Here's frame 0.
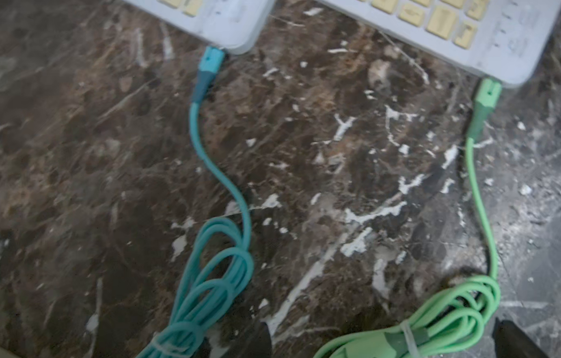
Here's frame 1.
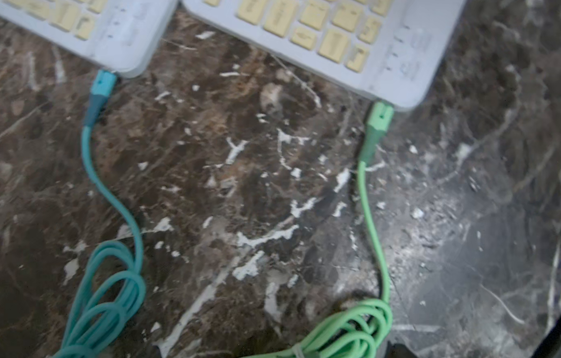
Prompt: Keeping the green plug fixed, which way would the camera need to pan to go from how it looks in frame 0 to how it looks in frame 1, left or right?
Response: Right

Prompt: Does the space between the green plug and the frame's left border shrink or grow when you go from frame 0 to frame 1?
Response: Shrink

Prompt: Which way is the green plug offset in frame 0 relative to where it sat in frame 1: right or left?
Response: Right

